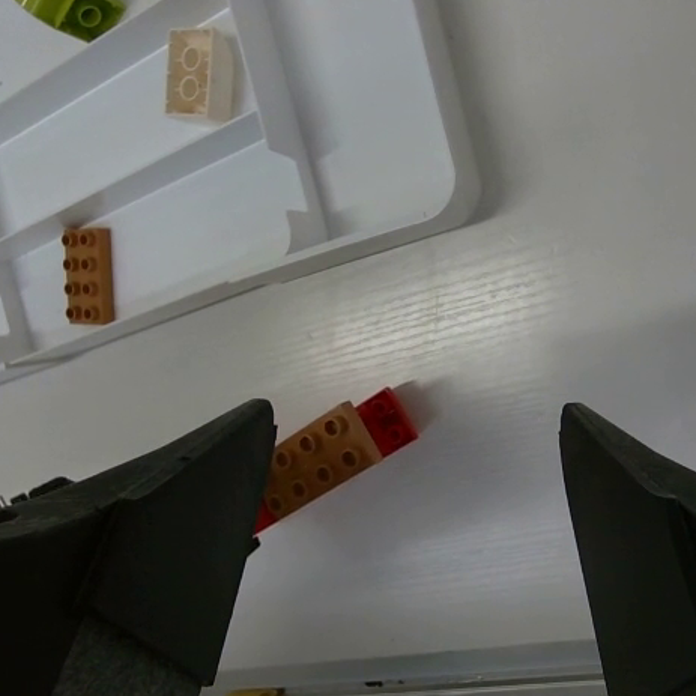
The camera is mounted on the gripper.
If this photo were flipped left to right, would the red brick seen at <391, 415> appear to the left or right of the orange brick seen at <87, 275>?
left
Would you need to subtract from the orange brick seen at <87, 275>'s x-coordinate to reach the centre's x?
no
